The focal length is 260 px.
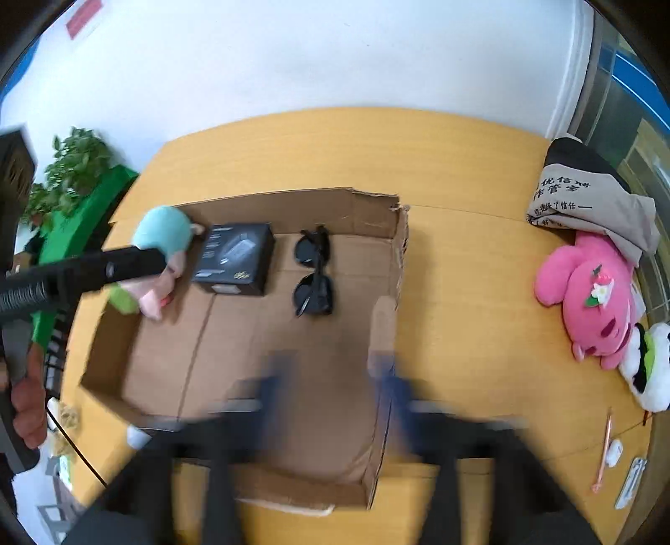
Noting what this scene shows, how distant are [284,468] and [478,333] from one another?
29.4 centimetres

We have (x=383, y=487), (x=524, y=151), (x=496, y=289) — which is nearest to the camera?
(x=383, y=487)

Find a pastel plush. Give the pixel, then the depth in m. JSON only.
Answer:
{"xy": [161, 235], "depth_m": 0.322}

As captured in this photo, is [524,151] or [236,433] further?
[524,151]

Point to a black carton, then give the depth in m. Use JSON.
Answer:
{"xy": [235, 258], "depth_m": 0.334}

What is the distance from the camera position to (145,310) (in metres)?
0.315

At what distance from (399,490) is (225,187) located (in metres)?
0.605

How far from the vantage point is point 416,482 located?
8.91 inches

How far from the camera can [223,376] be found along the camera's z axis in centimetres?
30.6

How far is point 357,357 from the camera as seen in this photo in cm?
29.6

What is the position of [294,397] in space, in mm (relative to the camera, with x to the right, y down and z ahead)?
(-44, 128, 285)

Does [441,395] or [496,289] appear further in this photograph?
[496,289]

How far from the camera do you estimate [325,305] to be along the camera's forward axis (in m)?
0.311

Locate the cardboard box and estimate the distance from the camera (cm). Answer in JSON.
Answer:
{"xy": [373, 210], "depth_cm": 32.4}

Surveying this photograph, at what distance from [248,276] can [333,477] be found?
26.8 cm

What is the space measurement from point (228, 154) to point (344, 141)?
0.973 feet

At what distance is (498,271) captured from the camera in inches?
12.69

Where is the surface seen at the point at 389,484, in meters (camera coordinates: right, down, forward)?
(0.067, 0.227, 0.230)

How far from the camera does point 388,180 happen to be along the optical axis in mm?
425

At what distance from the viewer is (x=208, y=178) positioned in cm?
51.6
